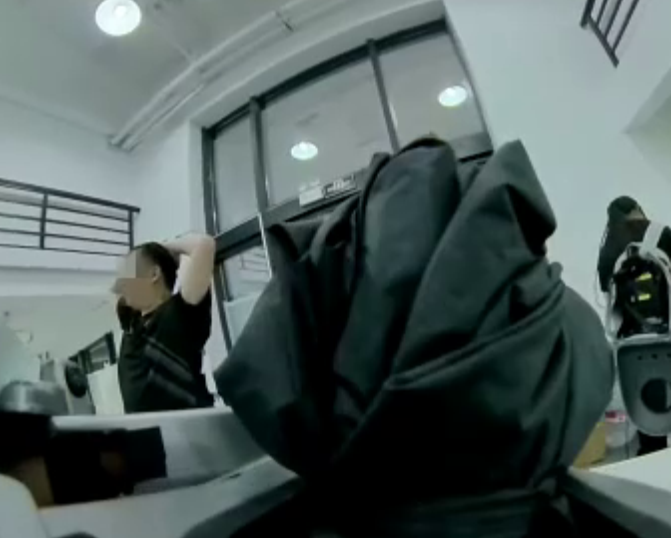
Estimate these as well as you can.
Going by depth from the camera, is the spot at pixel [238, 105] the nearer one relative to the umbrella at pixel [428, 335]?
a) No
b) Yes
a

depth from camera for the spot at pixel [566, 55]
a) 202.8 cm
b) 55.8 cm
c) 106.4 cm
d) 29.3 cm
a

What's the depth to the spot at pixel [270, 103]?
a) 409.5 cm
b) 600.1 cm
a

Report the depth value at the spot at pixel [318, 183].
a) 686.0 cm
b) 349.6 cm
b

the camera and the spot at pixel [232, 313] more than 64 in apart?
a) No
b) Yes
b

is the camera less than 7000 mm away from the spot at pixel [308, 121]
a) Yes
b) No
a

